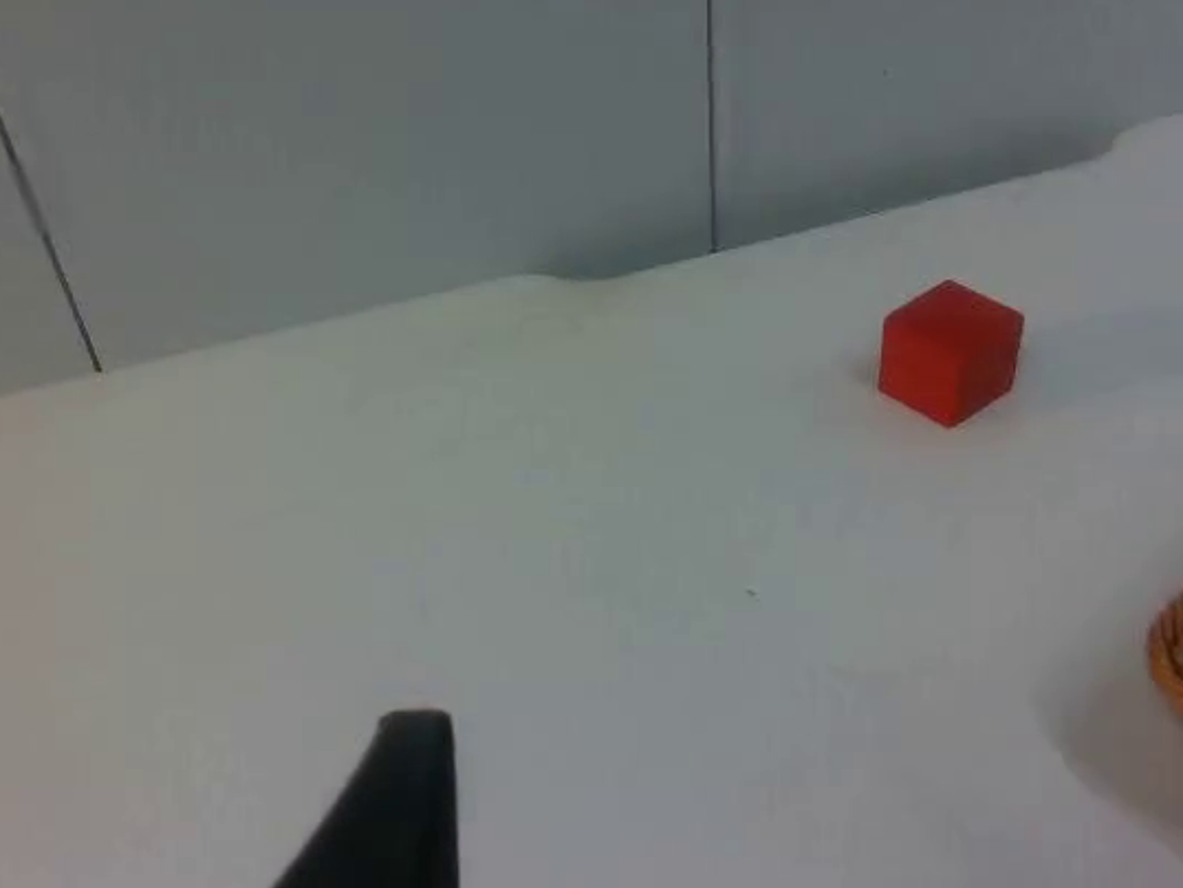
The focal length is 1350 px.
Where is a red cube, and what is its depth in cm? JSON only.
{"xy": [950, 344], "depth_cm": 67.3}
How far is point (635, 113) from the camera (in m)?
0.816
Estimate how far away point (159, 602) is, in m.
0.666
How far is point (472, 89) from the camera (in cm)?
77.9
